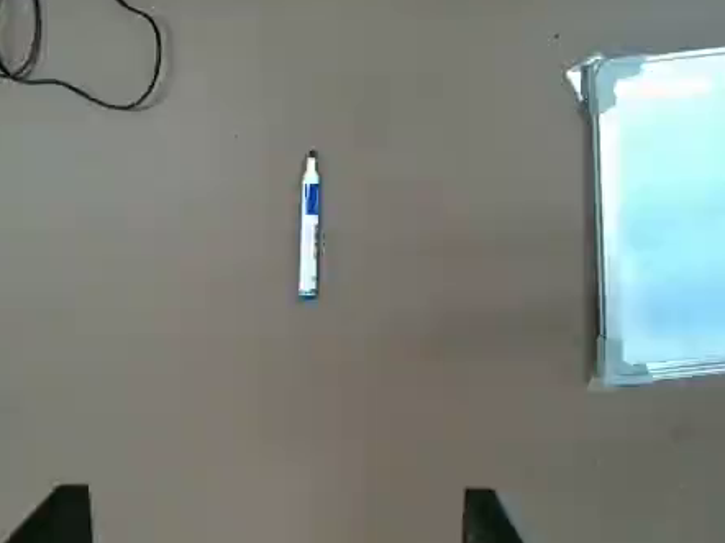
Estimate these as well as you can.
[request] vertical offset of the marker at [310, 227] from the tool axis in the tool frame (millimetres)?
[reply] The up/down move of the end effector in its own frame that lines it up with the marker at [310, 227] is 54 mm up.
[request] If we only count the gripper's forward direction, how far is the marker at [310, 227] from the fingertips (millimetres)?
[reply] For the fingertips to be even with the marker at [310, 227], the arm must advance 442 mm.
